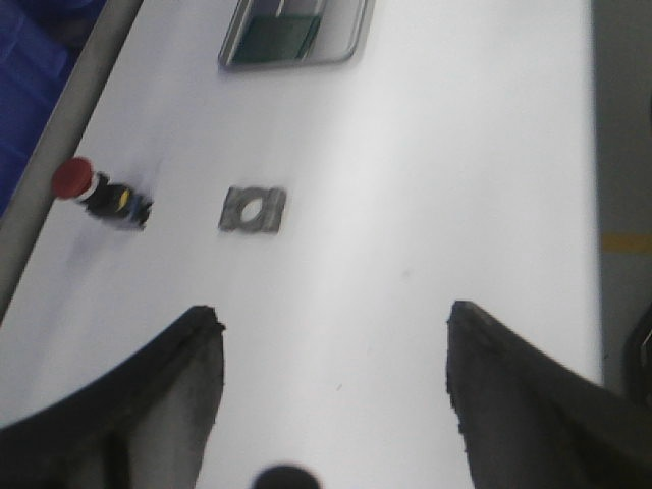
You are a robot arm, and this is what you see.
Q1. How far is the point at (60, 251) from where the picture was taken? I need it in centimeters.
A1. 47.4

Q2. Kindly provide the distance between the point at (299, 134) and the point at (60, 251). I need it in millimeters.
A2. 253

